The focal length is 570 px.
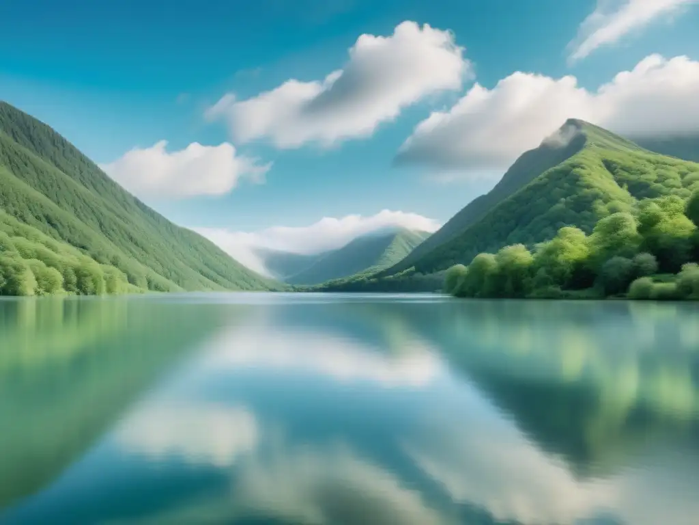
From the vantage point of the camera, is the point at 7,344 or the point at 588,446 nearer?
the point at 588,446

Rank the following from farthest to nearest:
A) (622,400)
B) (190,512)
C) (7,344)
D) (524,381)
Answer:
1. (7,344)
2. (524,381)
3. (622,400)
4. (190,512)

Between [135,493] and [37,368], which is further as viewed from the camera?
[37,368]

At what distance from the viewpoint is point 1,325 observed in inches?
1907

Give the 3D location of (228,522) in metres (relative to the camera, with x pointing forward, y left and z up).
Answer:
(8.97, 1.90, -4.08)

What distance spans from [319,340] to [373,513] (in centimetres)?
2992

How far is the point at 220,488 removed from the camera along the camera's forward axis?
34.4 ft

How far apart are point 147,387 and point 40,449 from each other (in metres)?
7.89

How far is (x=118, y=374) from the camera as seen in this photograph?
23.4 metres

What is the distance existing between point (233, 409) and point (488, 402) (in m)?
8.12

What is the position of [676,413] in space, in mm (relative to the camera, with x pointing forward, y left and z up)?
(16469, -9423, -4342)

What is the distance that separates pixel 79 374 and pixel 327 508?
1711cm

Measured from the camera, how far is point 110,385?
20.7m

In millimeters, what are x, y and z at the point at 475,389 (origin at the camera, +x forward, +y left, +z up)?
(20609, -4547, -4596)

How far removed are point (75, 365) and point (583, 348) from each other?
88.5ft

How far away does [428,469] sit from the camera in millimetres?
11578

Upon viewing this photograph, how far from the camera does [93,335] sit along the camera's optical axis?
4050 centimetres

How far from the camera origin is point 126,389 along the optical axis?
65.7 ft

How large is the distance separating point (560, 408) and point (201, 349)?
2252cm

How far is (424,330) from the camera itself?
47.0m

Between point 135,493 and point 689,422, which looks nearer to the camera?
point 135,493

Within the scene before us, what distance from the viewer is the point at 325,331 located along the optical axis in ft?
152

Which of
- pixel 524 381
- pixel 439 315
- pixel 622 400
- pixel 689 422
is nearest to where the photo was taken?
pixel 689 422
